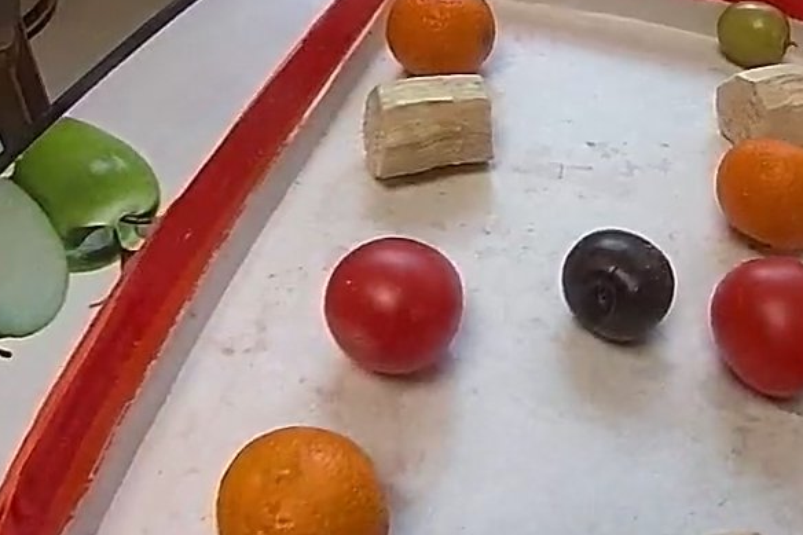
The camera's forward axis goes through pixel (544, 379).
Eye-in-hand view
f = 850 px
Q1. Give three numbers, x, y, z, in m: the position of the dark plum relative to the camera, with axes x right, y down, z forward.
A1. (0.026, -0.019, 0.201)

